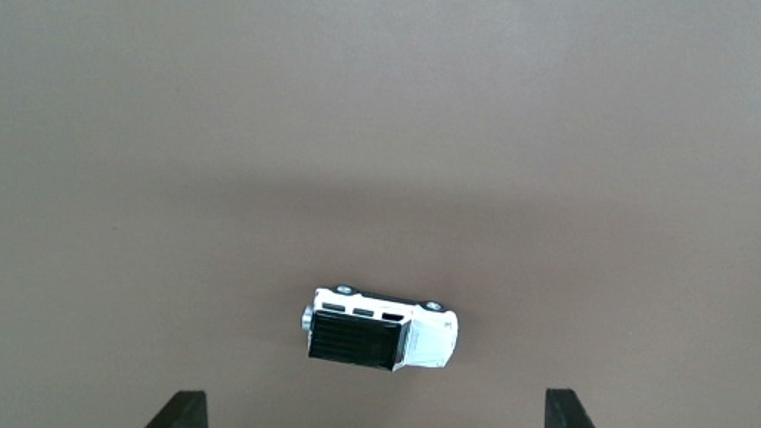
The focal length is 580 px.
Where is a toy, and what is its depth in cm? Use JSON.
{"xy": [379, 330], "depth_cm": 46.3}
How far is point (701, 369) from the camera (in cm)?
51.8
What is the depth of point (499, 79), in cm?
47.4
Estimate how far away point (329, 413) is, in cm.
52.6
